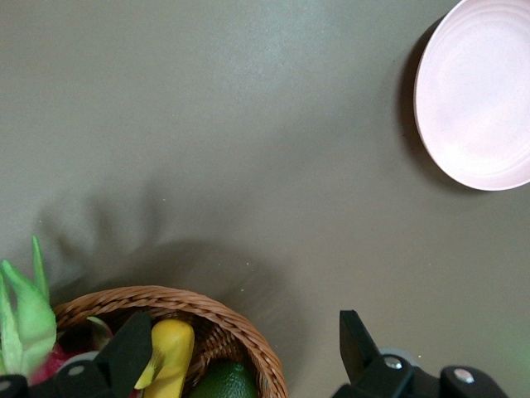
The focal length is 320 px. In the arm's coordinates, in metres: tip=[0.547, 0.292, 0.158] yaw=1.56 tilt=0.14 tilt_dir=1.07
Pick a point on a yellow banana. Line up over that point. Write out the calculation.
Yellow banana: at (175, 339)
Spot straight below the gripper: (234, 231)
Gap right in the picture ≈ -0.050 m
Gap up in the picture ≈ -0.062 m
Picture right, in the arm's axes = (cos(yaw), sin(yaw)) = (cos(1.56), sin(1.56)) = (0.011, 1.000)
Picture up, in the arm's axes = (-sin(yaw), cos(yaw)) = (-1.000, 0.011)
Move = gap right × picture right + gap up × picture up = -0.050 × (0.011, 1.000) + (-0.062) × (-1.000, 0.011) = (0.061, -0.051) m
Target = tip + move = (0.547, 0.292) + (0.061, -0.051) = (0.608, 0.241) m
Length of the move = √(0.061² + (-0.051)²) = 0.080 m
Already lined up (within 0.02 m)? 0.080 ≥ 0.02, so no
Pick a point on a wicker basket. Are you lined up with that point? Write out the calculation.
Wicker basket: at (180, 304)
Spot straight below the gripper: (234, 231)
Gap right in the picture ≈ -0.047 m
Gap up in the picture ≈ -0.039 m
Picture right, in the arm's axes = (cos(yaw), sin(yaw)) = (cos(1.56), sin(1.56)) = (0.011, 1.000)
Picture up, in the arm's axes = (-sin(yaw), cos(yaw)) = (-1.000, 0.011)
Move = gap right × picture right + gap up × picture up = -0.047 × (0.011, 1.000) + (-0.039) × (-1.000, 0.011) = (0.038, -0.047) m
Target = tip + move = (0.547, 0.292) + (0.038, -0.047) = (0.585, 0.245) m
Length of the move = √(0.038² + (-0.047)²) = 0.060 m
Lined up (within 0.02 m)? 0.060 ≥ 0.02, so no
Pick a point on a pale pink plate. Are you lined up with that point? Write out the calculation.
Pale pink plate: at (472, 94)
Spot straight below the gripper: (234, 231)
Gap right in the picture ≈ 0.250 m
Gap up in the picture ≈ 0.134 m
Picture right, in the arm's axes = (cos(yaw), sin(yaw)) = (cos(1.56), sin(1.56)) = (0.011, 1.000)
Picture up, in the arm's axes = (-sin(yaw), cos(yaw)) = (-1.000, 0.011)
Move = gap right × picture right + gap up × picture up = 0.250 × (0.011, 1.000) + 0.134 × (-1.000, 0.011) = (-0.131, 0.251) m
Target = tip + move = (0.547, 0.292) + (-0.131, 0.251) = (0.416, 0.543) m
Length of the move = √((-0.131)² + 0.251²) = 0.283 m
Lined up (within 0.02 m)? 0.283 ≥ 0.02, so no
